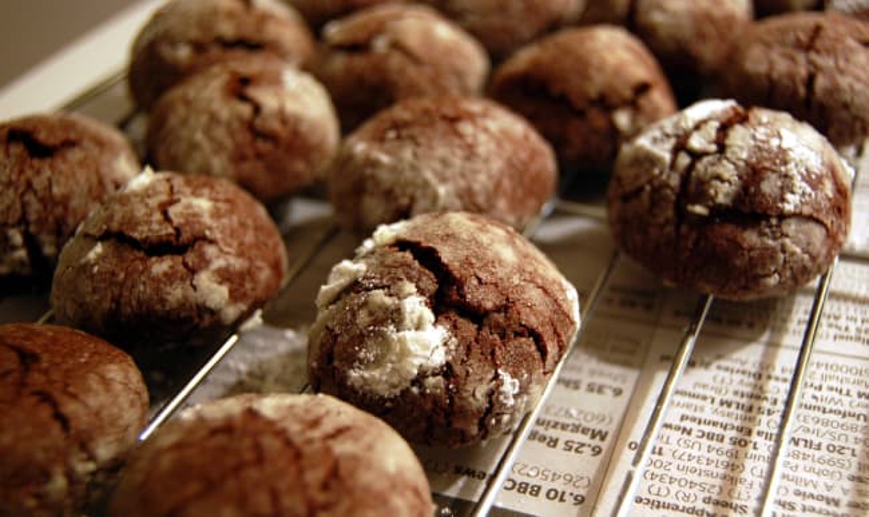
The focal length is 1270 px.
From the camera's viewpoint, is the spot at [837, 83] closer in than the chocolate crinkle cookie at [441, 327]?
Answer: No.
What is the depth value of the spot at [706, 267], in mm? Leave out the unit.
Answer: 216
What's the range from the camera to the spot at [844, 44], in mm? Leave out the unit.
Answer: 241
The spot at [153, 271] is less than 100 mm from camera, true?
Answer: No.
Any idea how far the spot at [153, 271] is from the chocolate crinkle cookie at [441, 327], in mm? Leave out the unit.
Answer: 51
